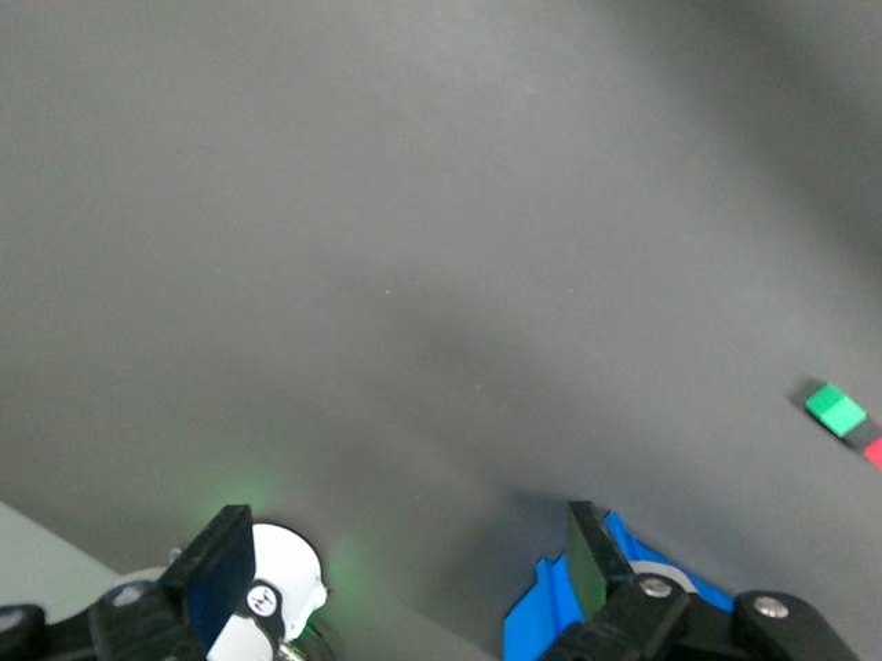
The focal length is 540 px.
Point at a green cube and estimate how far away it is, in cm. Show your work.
Location: (837, 412)
Edges: (823, 424), (848, 396)
Span in pixels = sqrt((848 - 823)**2 + (424 - 396)**2) = 38 px
True span ~ 4.0 cm
Depth = focal length * true span / span in pixels = 540 * 4.0 / 38 = 56.8 cm
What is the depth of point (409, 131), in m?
0.57
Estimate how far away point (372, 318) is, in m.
0.64
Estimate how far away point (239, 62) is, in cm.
56.1
